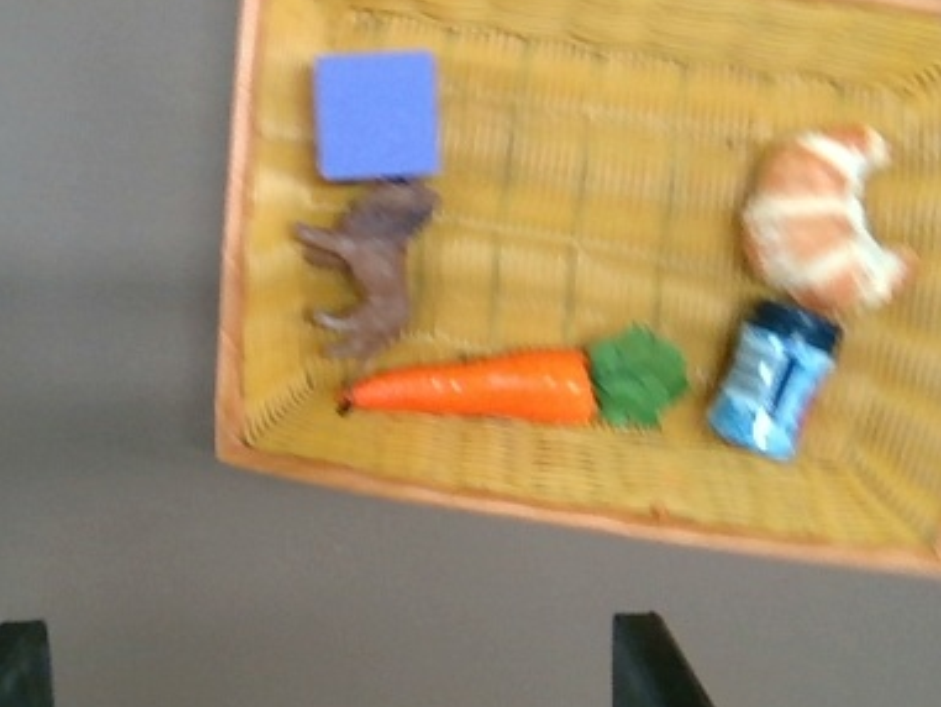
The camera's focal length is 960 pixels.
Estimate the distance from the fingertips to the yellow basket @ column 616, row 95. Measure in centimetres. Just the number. 41.7
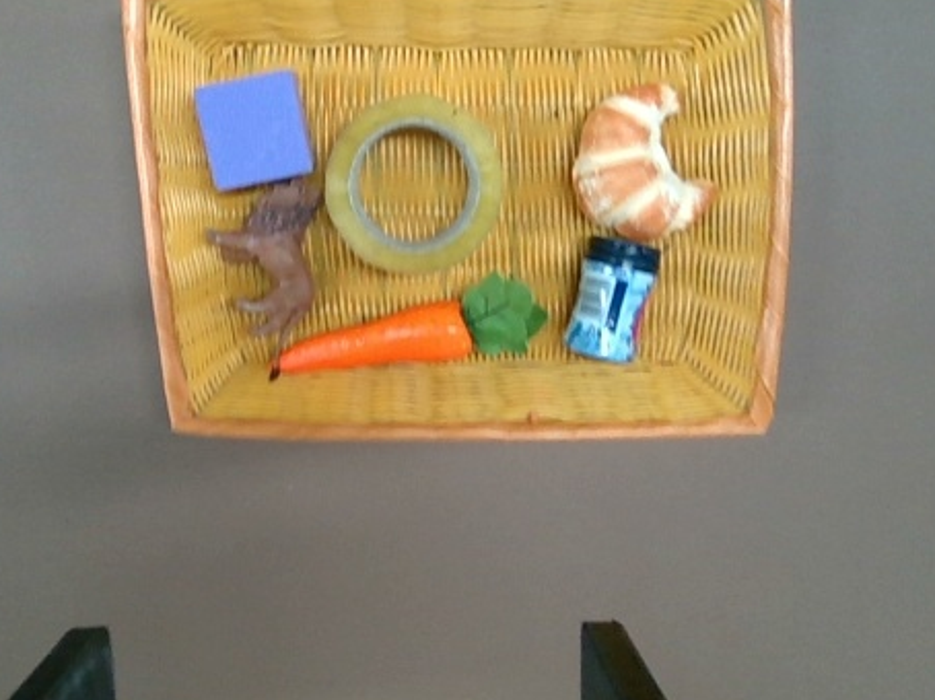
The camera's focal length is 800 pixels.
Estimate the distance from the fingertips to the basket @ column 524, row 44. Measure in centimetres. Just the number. 44.3
